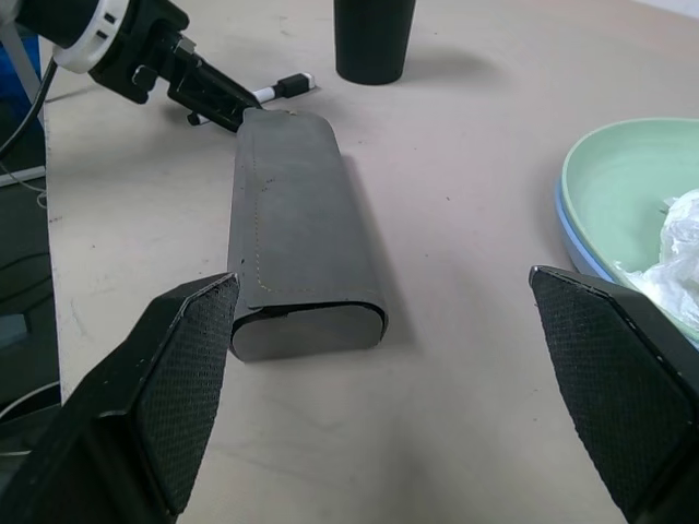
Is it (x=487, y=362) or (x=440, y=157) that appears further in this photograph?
(x=440, y=157)

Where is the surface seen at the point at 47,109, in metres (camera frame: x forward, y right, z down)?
(0.323, -0.226, -0.116)

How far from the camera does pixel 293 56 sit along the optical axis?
0.411 meters

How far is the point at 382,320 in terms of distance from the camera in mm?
174

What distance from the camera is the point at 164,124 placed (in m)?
0.311

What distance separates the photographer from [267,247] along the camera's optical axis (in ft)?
0.585

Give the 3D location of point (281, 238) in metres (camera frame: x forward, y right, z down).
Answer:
(0.183, -0.027, -0.010)

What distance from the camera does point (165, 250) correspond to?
21.8 cm

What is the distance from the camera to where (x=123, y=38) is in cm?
24.7

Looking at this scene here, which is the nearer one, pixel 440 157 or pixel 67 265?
pixel 67 265

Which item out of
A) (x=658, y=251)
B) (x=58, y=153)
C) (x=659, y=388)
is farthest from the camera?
(x=58, y=153)

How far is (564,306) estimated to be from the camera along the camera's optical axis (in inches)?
3.48

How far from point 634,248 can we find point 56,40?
33.3cm

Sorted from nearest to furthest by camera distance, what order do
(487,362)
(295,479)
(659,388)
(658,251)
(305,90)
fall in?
(659,388), (295,479), (487,362), (658,251), (305,90)

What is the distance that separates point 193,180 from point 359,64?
0.606 ft

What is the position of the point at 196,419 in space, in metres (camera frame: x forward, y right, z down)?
(0.075, -0.026, 0.028)

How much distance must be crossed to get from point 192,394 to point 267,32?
47.0 centimetres

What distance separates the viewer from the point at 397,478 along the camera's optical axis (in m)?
0.146

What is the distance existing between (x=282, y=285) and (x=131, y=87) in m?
0.193

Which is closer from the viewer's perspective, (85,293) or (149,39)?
(85,293)

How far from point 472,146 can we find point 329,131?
107 mm

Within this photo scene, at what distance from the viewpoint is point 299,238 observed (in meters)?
0.184

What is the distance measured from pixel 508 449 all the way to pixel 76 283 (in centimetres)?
19.9
